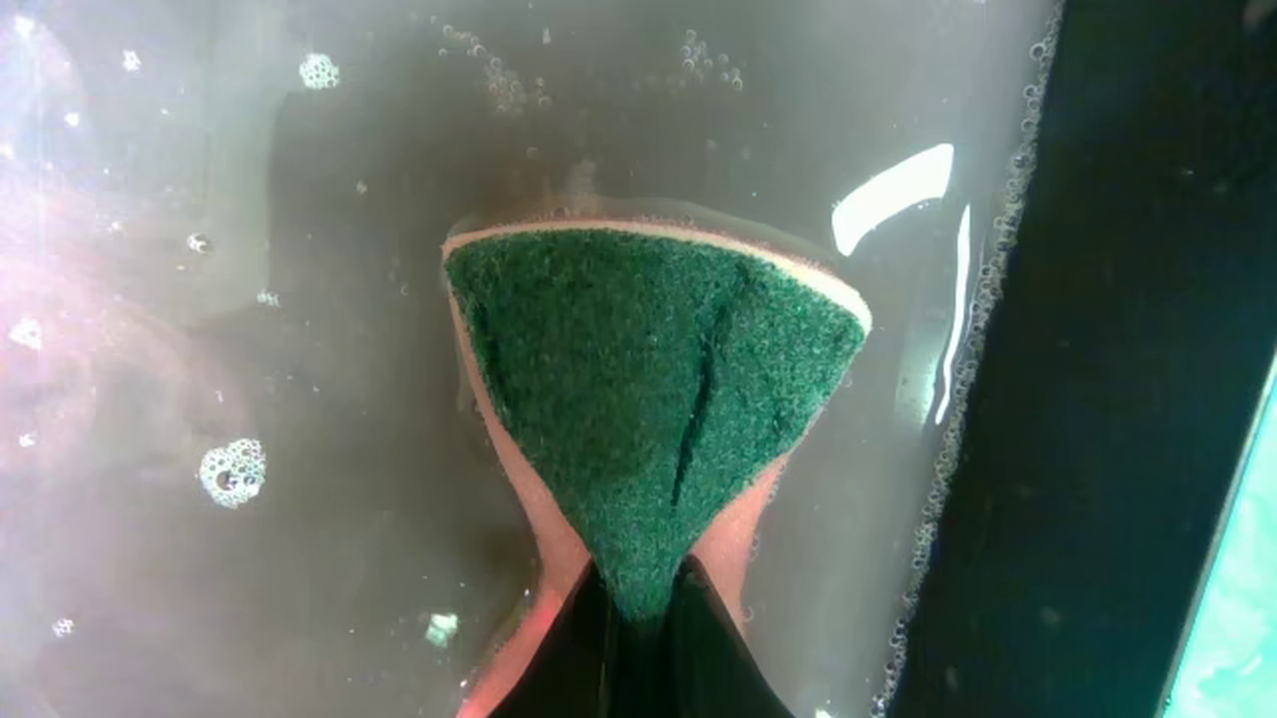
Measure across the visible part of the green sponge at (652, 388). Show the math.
Physical size ≈ 4.8 cm
Edges: (465, 242), (759, 471)
Size in pixels = √((759 - 465)² + (471 - 242)²) = 373 px
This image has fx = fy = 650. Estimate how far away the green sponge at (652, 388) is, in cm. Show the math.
Depth = focal length × physical size / size in pixels = 650 × 4.8 / 373 = 8.4 cm
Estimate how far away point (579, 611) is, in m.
0.074
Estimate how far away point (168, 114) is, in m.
0.095
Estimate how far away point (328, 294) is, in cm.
9.8
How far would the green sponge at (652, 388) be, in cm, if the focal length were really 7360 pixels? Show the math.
Depth = focal length × physical size / size in pixels = 7360 × 4.8 / 373 = 94.7 cm
